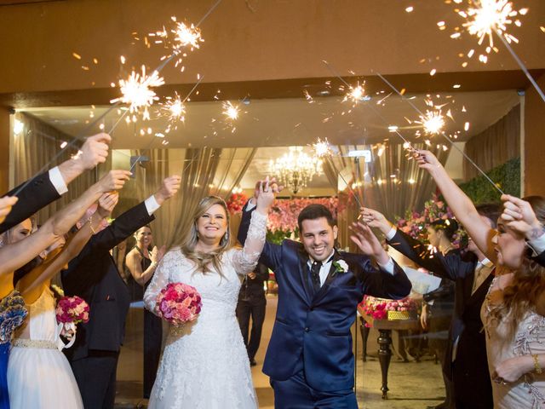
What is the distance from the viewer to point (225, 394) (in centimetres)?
265

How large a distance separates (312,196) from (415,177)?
1.01 m

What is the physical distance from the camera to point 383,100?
4.63 meters

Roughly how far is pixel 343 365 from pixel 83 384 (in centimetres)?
172

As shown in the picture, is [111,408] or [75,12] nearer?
[111,408]

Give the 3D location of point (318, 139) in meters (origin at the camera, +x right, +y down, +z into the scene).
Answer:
(0.37, -0.53, 4.08)

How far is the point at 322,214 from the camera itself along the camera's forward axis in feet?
9.29

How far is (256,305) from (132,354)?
58.4 inches

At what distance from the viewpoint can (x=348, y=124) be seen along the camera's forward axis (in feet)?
13.5

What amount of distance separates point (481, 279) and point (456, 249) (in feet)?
2.90

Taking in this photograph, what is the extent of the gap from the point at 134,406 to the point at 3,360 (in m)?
2.17

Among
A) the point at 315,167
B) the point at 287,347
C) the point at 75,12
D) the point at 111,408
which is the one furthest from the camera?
the point at 75,12

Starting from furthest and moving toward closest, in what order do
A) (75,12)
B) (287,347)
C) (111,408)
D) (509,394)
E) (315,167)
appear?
(75,12), (315,167), (111,408), (287,347), (509,394)

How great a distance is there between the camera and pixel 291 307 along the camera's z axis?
9.23ft

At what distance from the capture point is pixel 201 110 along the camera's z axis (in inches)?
193

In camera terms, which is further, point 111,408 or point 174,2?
point 174,2

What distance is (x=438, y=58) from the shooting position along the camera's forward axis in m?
4.39

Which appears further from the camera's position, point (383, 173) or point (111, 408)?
point (383, 173)

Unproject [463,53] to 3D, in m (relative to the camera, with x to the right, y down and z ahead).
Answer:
(1.68, -1.33, 4.38)

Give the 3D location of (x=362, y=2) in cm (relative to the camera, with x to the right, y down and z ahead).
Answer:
(81, -182, 447)

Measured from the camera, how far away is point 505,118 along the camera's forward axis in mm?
4949

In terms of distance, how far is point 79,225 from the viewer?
3359 mm

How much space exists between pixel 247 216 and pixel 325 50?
7.34 feet
